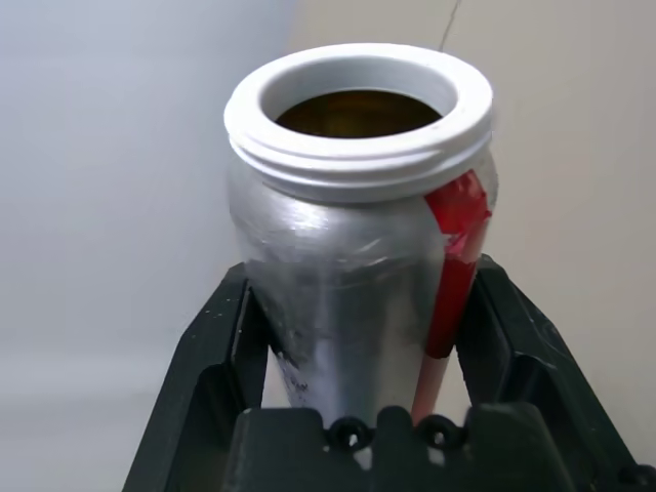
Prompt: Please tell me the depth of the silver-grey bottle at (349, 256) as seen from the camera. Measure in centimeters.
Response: about 6.9 centimeters

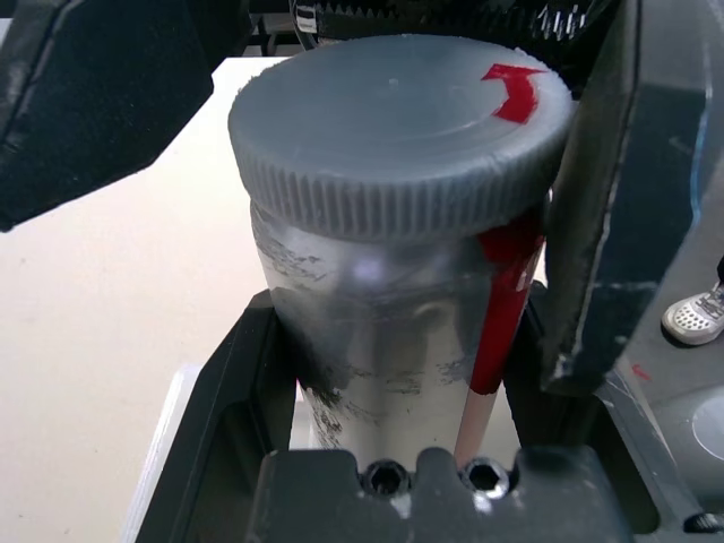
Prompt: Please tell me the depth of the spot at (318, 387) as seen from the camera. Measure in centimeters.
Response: about 10.6 centimeters

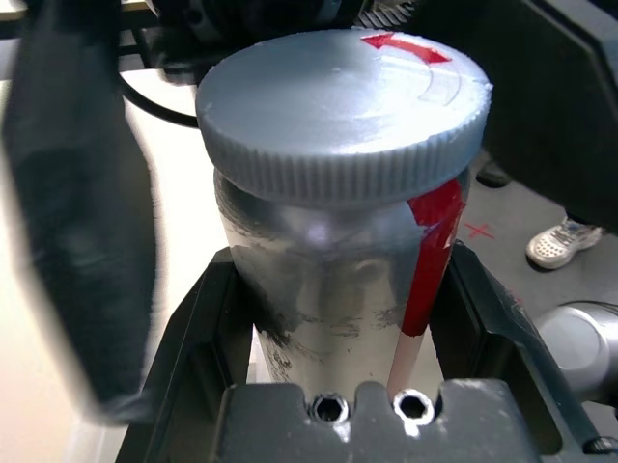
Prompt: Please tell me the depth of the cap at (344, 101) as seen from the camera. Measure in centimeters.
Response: about 7.5 centimeters

